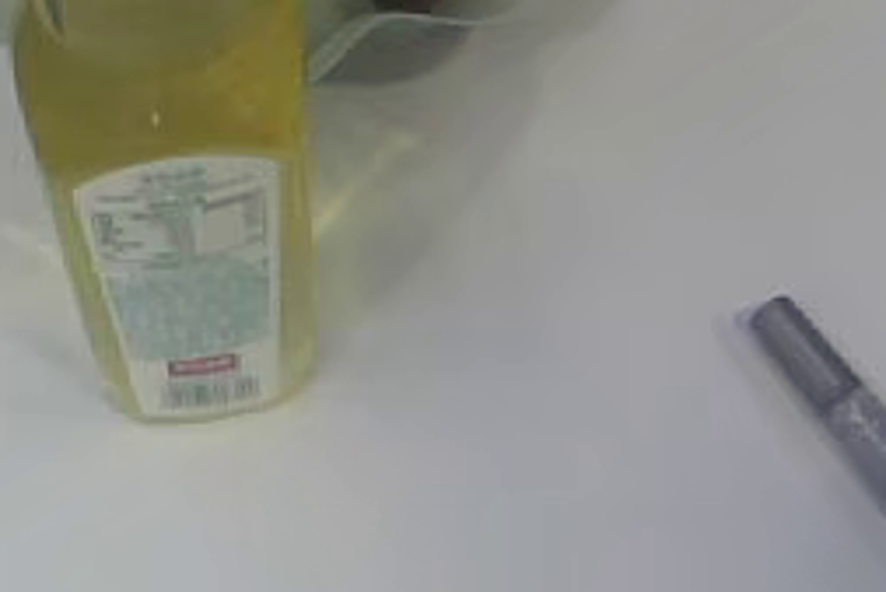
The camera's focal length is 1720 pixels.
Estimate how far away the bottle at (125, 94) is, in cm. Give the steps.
Actual span: about 5.8 cm
Opposite edges: (18, 102), (304, 81)
Span in the image = sqrt((304 - 18)^2 + (102 - 81)^2) = 287 px
Distance = focal length * actual span / span in the image = 1720 * 5.8 / 287 = 34.8 cm
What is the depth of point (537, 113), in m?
0.491
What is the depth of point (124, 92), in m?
0.333
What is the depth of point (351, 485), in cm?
45.4
